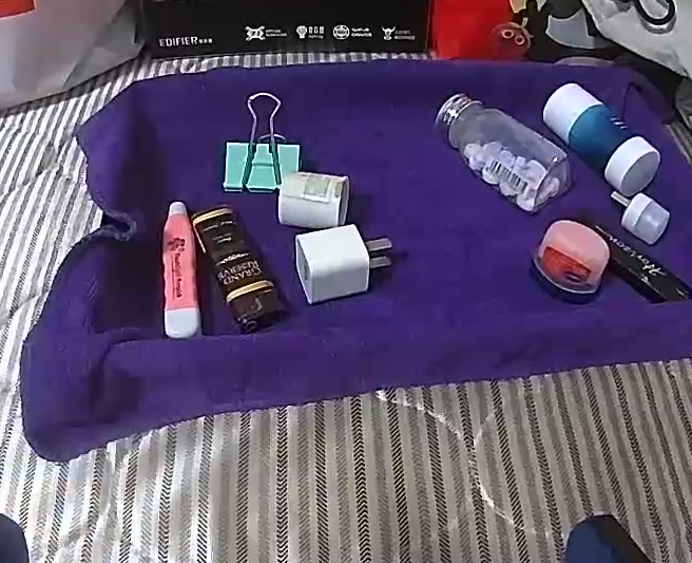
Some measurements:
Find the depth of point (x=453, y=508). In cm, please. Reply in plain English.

In this image, the depth of point (x=453, y=508) is roughly 24.9 centimeters.

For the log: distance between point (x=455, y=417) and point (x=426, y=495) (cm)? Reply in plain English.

The real-world distance between point (x=455, y=417) and point (x=426, y=495) is approximately 3.9 centimeters.

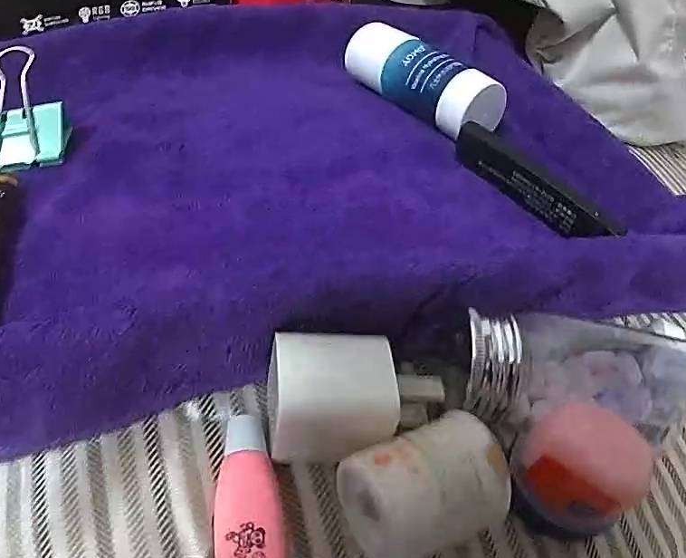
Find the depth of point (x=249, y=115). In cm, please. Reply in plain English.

In this image, the depth of point (x=249, y=115) is roughly 24.8 centimeters.

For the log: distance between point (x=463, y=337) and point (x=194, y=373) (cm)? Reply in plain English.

The real-world distance between point (x=463, y=337) and point (x=194, y=373) is approximately 6.9 centimeters.

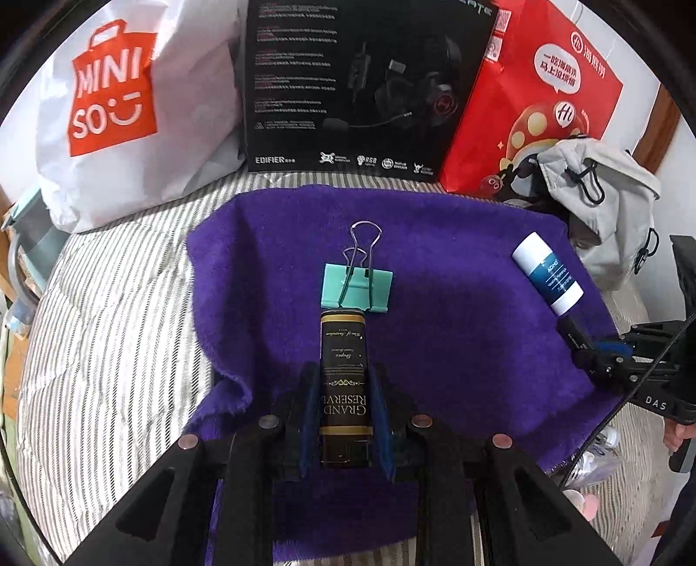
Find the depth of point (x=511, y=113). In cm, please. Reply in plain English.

In this image, the depth of point (x=511, y=113) is roughly 17.6 centimeters.

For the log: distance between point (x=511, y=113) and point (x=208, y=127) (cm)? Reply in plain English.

The real-world distance between point (x=511, y=113) and point (x=208, y=127) is approximately 28.5 centimeters.

